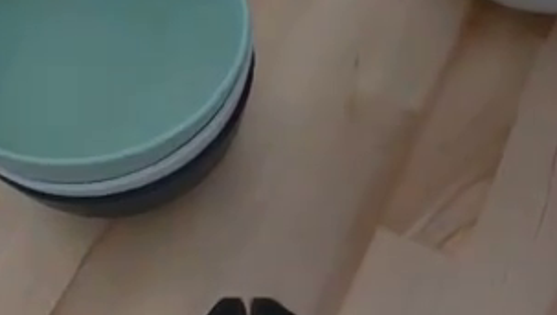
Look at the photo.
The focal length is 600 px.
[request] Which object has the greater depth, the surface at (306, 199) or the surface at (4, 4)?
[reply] the surface at (306, 199)
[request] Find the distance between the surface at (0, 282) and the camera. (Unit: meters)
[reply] Somewhere near 0.319 m.
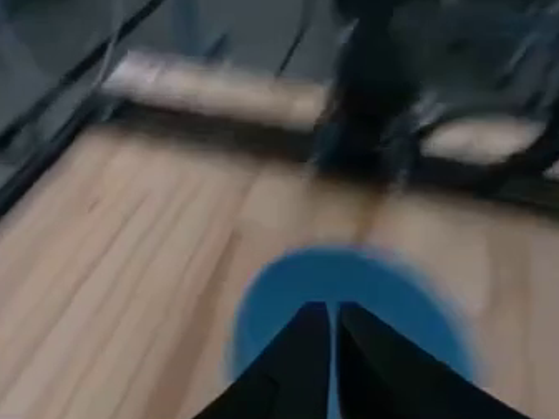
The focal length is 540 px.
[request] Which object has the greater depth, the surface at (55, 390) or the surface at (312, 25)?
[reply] the surface at (312, 25)
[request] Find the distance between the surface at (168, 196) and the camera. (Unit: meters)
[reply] Somewhere near 0.642 m.
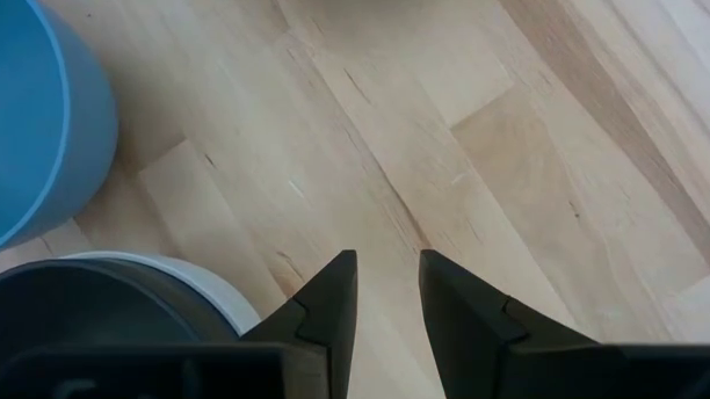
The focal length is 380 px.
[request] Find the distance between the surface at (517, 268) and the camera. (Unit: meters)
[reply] Somewhere near 0.224 m.
